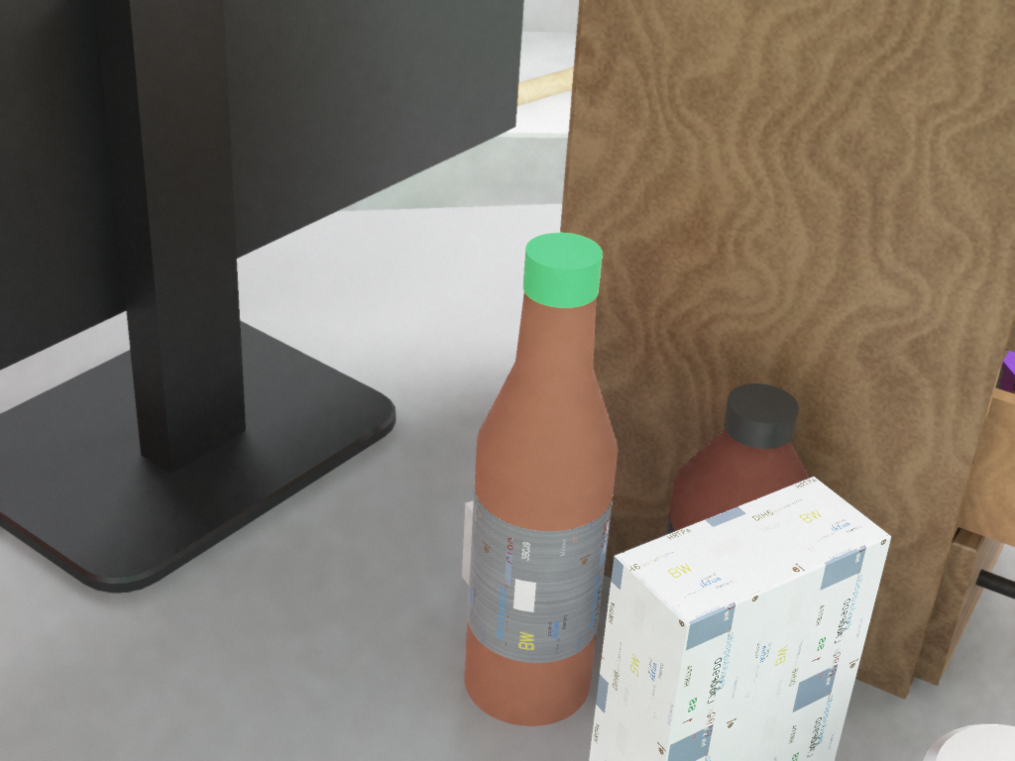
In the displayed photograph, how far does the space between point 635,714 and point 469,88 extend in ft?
1.694

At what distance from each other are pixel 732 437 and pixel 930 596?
0.425 feet

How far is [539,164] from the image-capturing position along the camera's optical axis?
1.976m

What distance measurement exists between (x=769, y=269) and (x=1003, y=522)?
0.152m

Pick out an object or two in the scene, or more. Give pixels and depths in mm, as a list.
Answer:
- bottle (542,500): 607 mm

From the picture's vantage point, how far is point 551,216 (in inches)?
43.56

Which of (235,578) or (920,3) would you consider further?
(235,578)

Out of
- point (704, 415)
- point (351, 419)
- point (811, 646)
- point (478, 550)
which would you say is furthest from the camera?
point (351, 419)

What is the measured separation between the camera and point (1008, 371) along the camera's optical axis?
0.708m

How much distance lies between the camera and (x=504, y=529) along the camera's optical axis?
0.622 m

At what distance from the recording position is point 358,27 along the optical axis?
2.714ft

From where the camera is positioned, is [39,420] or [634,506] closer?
[634,506]

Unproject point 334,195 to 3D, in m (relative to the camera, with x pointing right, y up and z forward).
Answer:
(-0.101, 0.108, 0.867)

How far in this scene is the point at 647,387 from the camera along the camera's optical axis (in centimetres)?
69.9

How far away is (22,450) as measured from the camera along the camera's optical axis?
2.675 ft

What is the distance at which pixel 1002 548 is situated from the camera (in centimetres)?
79.1

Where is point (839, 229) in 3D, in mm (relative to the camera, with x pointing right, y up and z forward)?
(137, 62, 610)

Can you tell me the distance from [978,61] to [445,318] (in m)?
0.483
